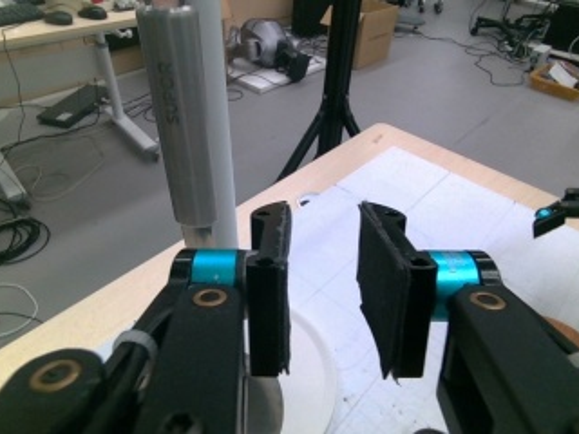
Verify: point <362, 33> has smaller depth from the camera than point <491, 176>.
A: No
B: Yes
A: No
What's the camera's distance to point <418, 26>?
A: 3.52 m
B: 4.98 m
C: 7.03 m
A: 3.52 m
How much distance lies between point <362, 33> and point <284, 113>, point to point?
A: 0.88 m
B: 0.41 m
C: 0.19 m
A: 0.88 m
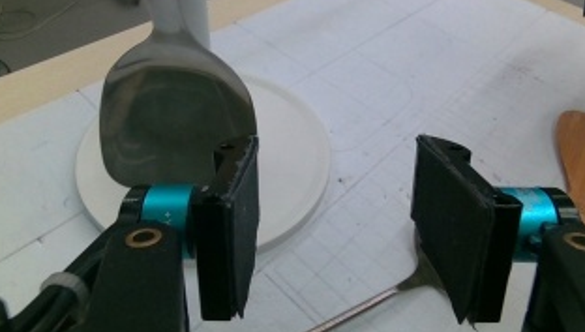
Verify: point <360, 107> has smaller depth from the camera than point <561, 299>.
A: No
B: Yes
A: No
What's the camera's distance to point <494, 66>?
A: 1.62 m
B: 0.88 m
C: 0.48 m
C: 0.48 m
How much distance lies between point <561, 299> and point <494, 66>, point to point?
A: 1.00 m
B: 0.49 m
B: 0.49 m
